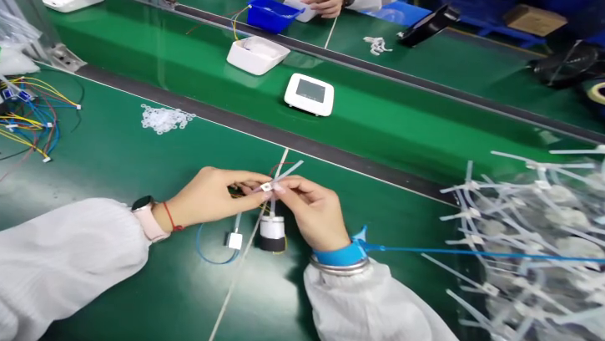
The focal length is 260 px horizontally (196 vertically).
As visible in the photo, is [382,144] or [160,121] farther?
[382,144]

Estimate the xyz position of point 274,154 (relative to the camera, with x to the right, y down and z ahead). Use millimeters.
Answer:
(-41, -31, 409)

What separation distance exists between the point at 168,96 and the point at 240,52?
0.192m

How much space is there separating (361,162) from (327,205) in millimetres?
170

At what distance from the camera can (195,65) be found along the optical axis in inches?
19.13

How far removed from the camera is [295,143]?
1.425ft

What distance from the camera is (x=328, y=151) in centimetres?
45.6

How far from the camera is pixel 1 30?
205 mm

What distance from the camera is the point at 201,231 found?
322mm

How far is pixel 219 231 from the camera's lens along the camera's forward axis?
0.332m

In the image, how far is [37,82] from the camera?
279mm

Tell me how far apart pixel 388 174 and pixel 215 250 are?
30.6cm

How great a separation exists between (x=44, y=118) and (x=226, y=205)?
297mm

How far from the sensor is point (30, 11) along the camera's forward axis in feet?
0.665

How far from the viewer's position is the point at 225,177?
288mm

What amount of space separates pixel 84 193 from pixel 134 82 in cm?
25.6

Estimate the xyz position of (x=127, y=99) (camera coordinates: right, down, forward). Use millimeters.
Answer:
(-268, -141, 337)

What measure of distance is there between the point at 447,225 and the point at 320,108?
29.0 cm

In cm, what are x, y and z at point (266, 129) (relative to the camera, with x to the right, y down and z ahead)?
(-5.4, -8.6, 42.4)
